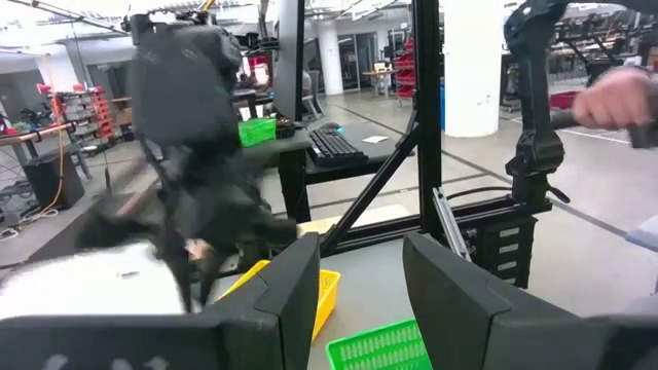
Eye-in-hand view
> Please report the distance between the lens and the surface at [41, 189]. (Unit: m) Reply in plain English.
In this image, the depth of the surface at [41, 189] is roughly 3.452 m.
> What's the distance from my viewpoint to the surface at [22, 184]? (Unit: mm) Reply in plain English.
The surface at [22, 184] appears at a camera distance of 3583 mm.
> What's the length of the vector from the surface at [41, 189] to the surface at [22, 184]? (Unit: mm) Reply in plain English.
distance from the surface at [41, 189] to the surface at [22, 184] is roughly 357 mm
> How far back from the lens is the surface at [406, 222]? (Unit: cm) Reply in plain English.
From the viewpoint of this photo, the surface at [406, 222] is 72.2 cm away.
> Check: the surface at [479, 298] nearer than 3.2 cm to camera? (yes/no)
No.
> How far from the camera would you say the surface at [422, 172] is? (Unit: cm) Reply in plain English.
In camera coordinates, the surface at [422, 172] has a depth of 66.7 cm.
